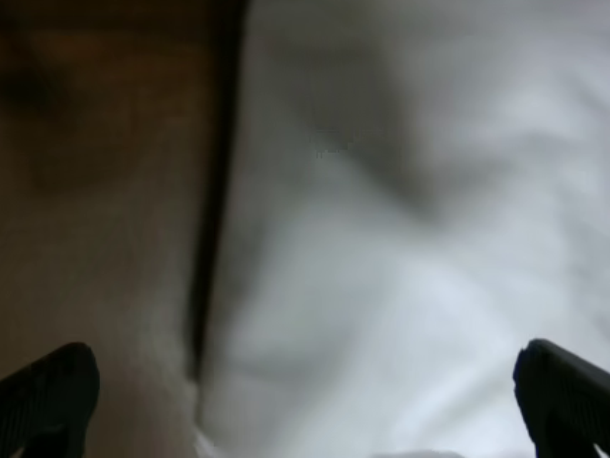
Is the white garment at column 481, row 82 on the left or right of the gripper as seen in the photo? Use a full sentence.
The white garment at column 481, row 82 is positioned to the gripper's right.
I need the approach-axis distance from the fingertips to the white garment at column 481, row 82. Round it. Use a full sentence.
Along the gripper's pointing direction, the white garment at column 481, row 82 lies ahead of the fingertips by 11 cm.
in gripper-cam coordinates, is the white garment at column 481, row 82 an up move or a down move? Use a full sentence.
As shown by the wrist cam, the gripper reaches the white garment at column 481, row 82 in aim by moving up.
